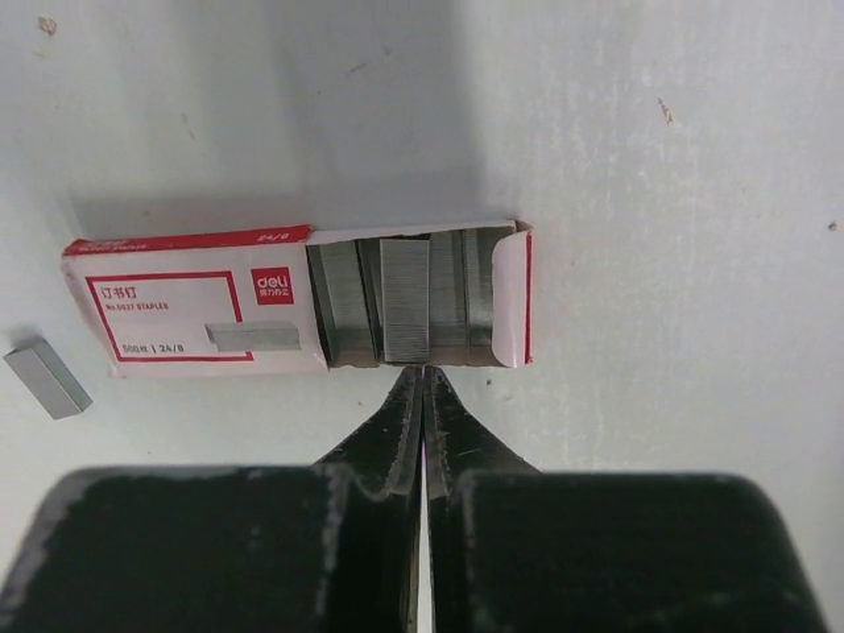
Operator: How far is the fingertip position from the box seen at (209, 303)? In centimetres, please.
Robot: 6.2 cm
Operator: What distance along the pointing axis separates the jaws from the silvery staple strip seen at (40, 368)? In centimetres, please.
Robot: 1.0 cm
Operator: left or right for the silvery staple strip seen at (40, 368)
Robot: left
